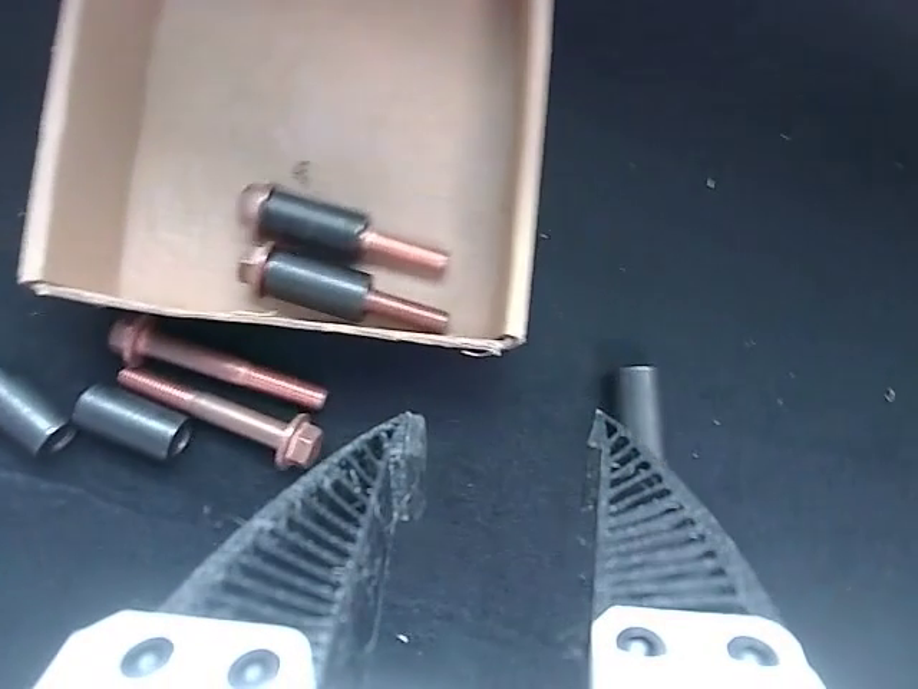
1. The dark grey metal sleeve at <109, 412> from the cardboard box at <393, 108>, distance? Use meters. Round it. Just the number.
0.16
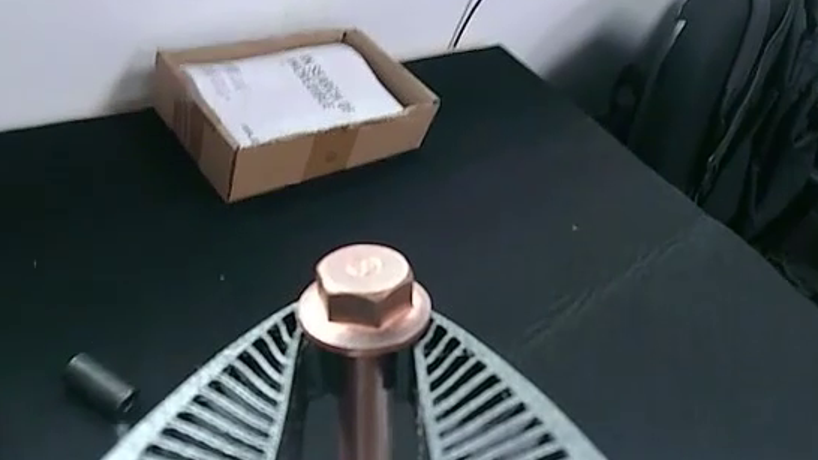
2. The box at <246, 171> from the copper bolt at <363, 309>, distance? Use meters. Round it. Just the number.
0.36
